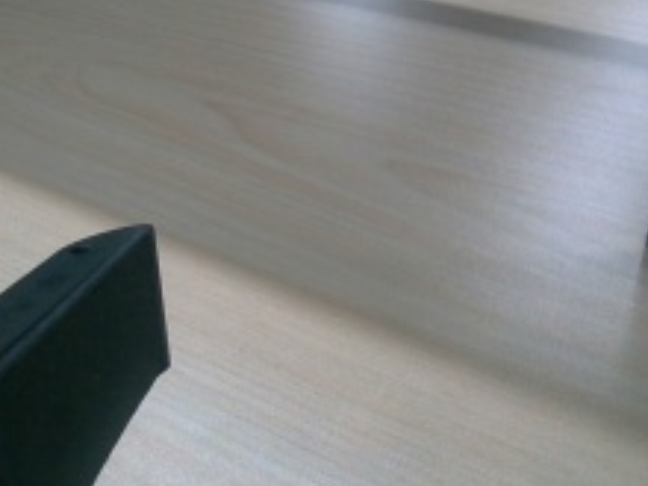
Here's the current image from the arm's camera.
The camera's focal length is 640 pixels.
* **distance from the surface at 422,48 to the surface at 307,257:** 18.9 centimetres
* **estimated depth of the surface at 634,1:** 41.6 centimetres
* **point-to-point distance the surface at 405,298–the surface at 634,1:** 33.2 centimetres
* **distant one of the surface at 307,257, the surface at 546,66:** the surface at 546,66
* **camera depth of the surface at 243,201:** 26.0 centimetres
* **distance the surface at 546,66 to the surface at 243,201:** 19.6 centimetres
* **depth of the surface at 10,48:** 38.3 centimetres
* **deeper object, the surface at 422,48 vs the surface at 405,298:** the surface at 422,48
